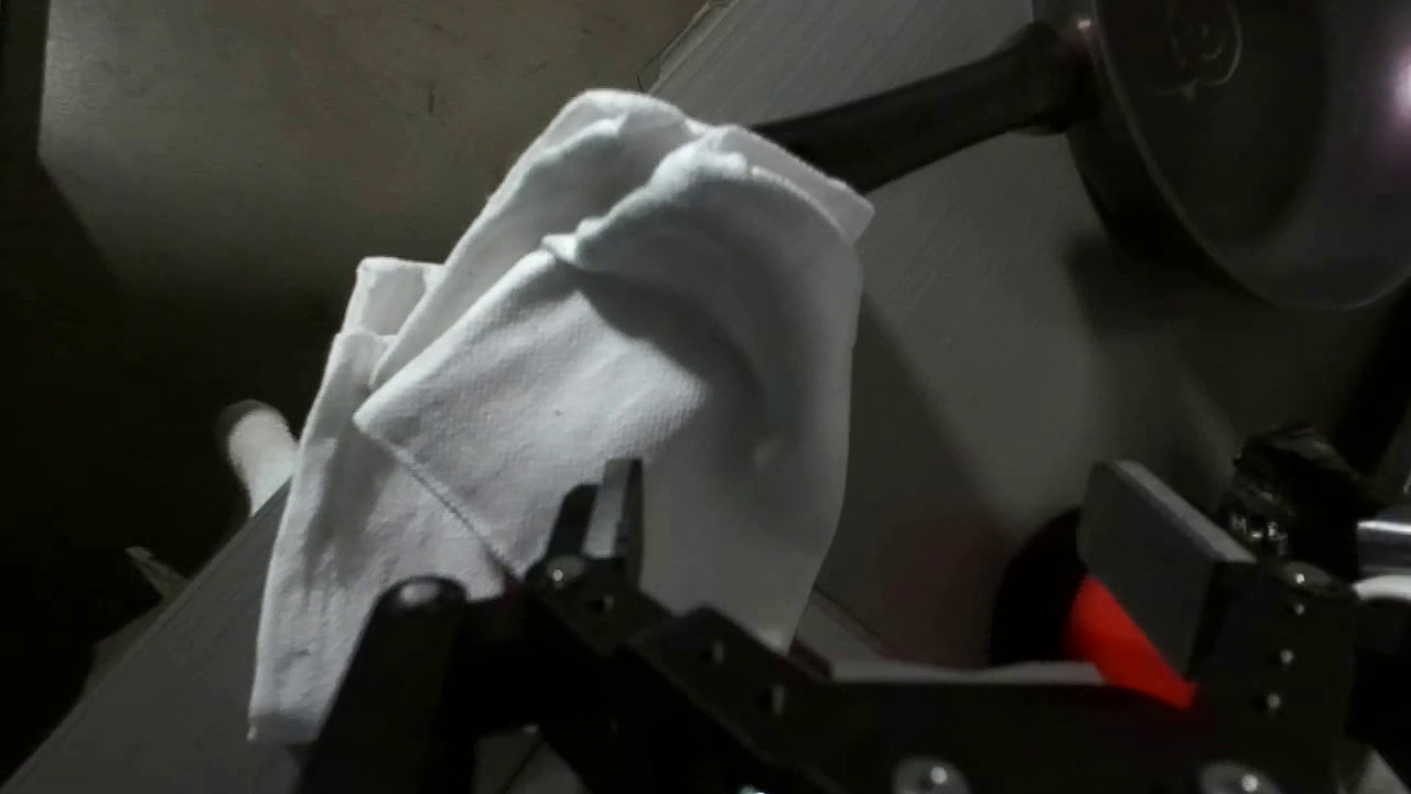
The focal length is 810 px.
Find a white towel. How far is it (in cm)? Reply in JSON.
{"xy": [629, 323], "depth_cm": 21.5}
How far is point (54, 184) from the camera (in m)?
0.929
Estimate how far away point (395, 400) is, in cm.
20.6
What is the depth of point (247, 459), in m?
0.493
